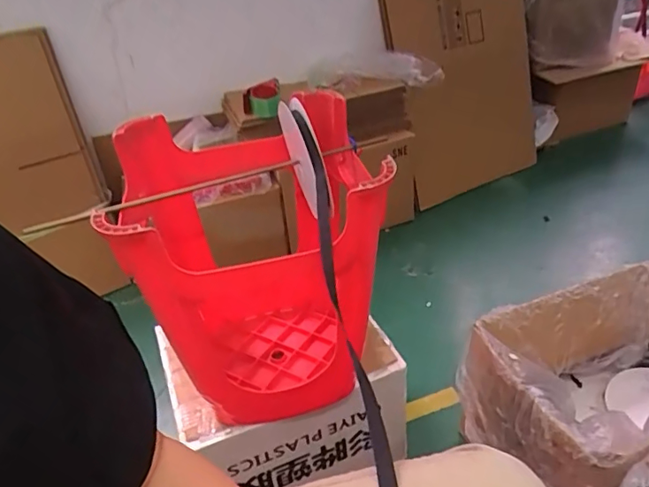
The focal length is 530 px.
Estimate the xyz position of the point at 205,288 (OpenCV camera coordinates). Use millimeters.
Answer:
(-146, 55, 647)

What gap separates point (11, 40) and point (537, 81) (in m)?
1.83

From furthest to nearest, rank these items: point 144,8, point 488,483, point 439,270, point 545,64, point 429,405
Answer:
point 545,64 > point 439,270 > point 144,8 > point 429,405 > point 488,483

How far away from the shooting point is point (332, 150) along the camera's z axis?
89.9 cm

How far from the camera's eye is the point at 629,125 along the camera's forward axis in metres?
2.33

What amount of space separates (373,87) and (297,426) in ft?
3.68

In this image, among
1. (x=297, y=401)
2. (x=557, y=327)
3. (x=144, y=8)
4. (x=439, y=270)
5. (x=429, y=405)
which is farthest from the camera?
(x=439, y=270)

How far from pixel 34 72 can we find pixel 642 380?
5.495ft

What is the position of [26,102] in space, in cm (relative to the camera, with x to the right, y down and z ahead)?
(-80.5, -38.2, 142.5)

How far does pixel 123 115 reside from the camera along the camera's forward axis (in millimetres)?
1654

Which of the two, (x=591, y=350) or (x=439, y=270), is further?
(x=439, y=270)

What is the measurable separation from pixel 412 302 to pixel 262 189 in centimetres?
58.0

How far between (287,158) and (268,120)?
64.9 cm

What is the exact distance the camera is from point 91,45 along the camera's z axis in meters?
1.55

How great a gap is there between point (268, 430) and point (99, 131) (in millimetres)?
1189

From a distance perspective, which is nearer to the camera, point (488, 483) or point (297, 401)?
point (488, 483)

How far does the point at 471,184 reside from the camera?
7.609 ft

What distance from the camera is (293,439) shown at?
3.099 feet

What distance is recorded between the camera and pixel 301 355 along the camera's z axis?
0.98 metres

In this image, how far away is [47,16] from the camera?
1532 mm

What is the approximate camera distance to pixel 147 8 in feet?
4.90

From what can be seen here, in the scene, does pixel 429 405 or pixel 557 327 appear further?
pixel 429 405

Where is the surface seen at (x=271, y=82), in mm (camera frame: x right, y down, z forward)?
(-167, -500, 1638)
